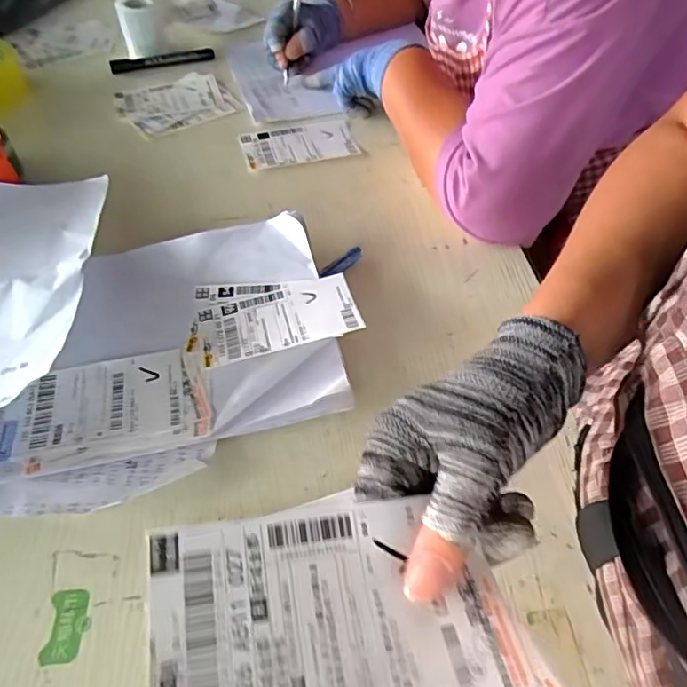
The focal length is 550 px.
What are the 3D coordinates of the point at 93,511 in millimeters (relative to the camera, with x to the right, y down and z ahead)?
(-163, 110, 357)

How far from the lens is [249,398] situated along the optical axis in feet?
1.339

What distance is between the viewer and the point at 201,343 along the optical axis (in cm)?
44.1

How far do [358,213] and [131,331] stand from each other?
245mm

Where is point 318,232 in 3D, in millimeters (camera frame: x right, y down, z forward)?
(-24, -107, 525)

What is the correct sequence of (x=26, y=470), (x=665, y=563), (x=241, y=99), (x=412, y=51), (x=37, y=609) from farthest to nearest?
(x=241, y=99) > (x=412, y=51) > (x=26, y=470) > (x=37, y=609) > (x=665, y=563)

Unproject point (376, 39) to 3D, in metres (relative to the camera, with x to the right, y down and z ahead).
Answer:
(0.045, -0.415, 0.747)

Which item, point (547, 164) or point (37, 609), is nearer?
point (37, 609)

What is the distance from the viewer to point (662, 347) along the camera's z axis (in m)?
0.241

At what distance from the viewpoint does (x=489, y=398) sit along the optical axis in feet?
0.736

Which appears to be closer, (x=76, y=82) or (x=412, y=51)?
(x=412, y=51)

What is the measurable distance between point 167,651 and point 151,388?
0.260 meters

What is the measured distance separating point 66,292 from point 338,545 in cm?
31.8

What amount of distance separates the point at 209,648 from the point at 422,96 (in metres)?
0.539

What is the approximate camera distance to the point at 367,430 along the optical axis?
412 millimetres

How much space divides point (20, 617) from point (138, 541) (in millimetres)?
75

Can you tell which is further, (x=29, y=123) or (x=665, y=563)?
(x=29, y=123)

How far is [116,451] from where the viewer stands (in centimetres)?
38.1

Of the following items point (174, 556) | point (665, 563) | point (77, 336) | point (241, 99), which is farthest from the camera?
point (241, 99)

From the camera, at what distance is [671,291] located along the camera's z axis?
9.78 inches

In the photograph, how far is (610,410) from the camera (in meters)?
0.354

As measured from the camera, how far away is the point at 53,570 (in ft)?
1.121

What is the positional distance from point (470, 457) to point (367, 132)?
0.517 m
